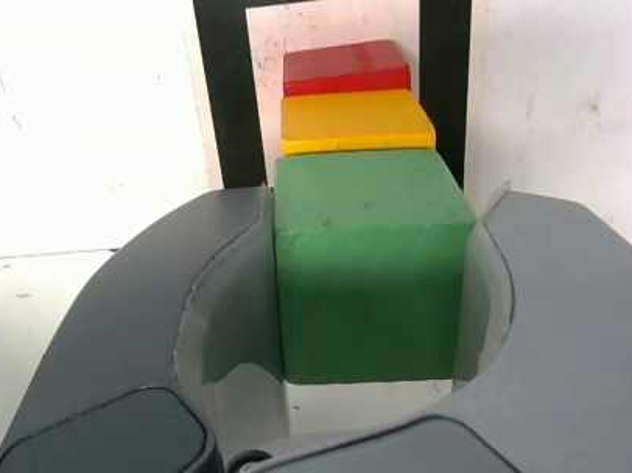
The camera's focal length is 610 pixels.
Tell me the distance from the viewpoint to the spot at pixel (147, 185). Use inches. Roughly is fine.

10 inches

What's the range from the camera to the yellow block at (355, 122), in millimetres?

165 millimetres

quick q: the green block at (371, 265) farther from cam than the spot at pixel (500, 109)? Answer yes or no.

No

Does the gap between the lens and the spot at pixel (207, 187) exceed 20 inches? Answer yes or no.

No

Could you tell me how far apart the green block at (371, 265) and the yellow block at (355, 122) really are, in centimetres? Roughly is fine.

6 centimetres

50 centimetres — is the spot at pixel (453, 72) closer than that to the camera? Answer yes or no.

Yes

